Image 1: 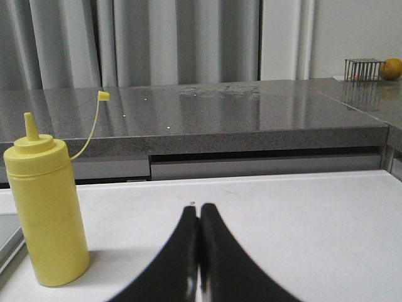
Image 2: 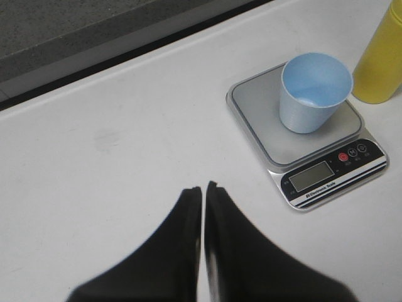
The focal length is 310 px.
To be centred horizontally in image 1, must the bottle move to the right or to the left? right
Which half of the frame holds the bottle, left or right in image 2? right
